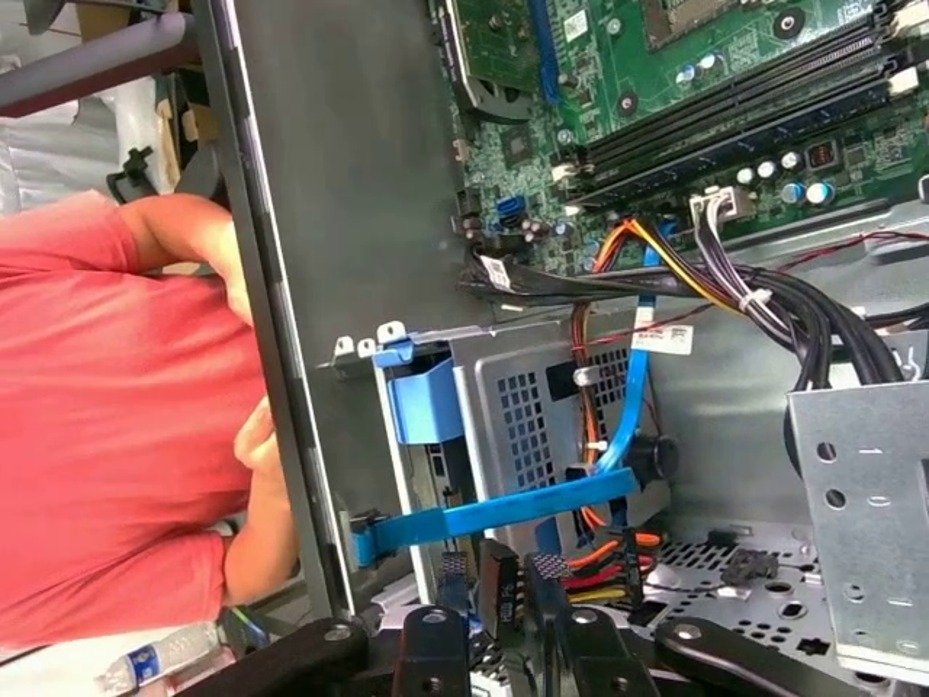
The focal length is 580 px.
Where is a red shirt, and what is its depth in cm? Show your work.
Pixel: (131, 373)
Opposite edges: (132, 238), (132, 628)
Apparent size = 628 - 238 = 390 px
Actual size: about 46.4 cm
Distance from the camera = focal length * actual size / apparent size = 580 * 46.4 / 390 = 69.0 cm
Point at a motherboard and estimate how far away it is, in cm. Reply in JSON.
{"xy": [601, 112], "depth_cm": 30.2}
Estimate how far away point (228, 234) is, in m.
0.594
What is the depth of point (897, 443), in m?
0.111
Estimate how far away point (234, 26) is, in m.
0.259
